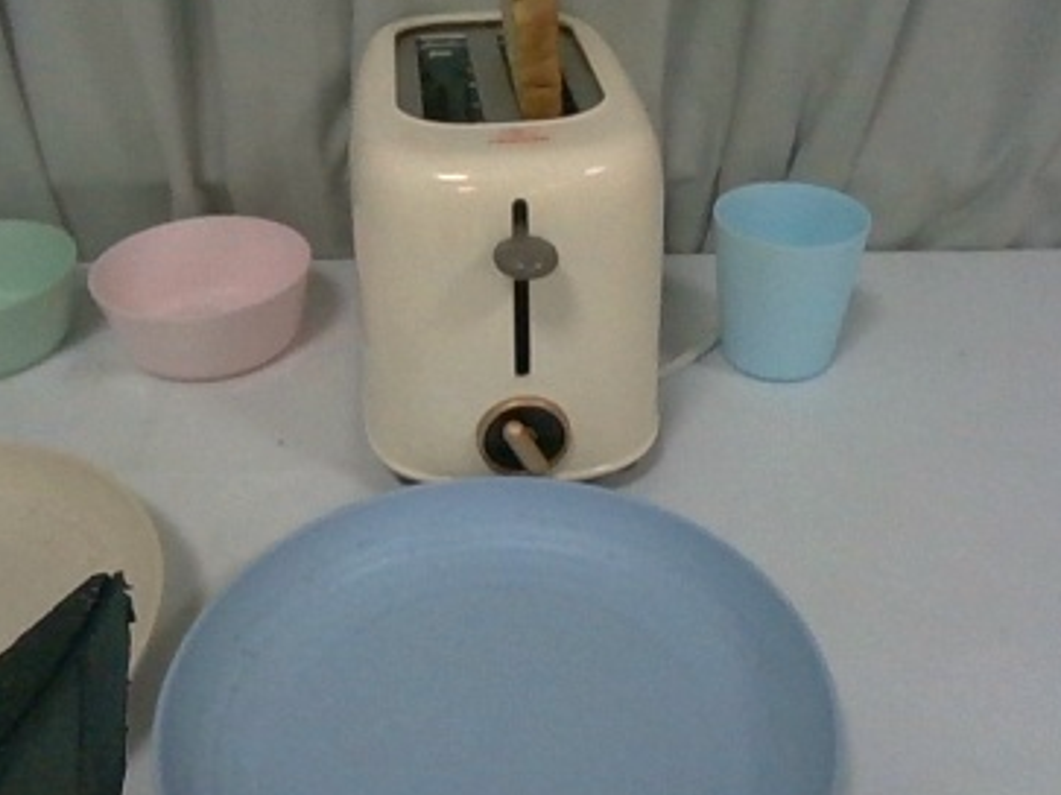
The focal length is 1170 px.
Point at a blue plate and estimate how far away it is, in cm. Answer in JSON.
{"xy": [498, 738], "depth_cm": 40.7}
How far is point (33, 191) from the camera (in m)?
0.694
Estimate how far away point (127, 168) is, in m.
0.691
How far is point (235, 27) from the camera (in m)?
0.626
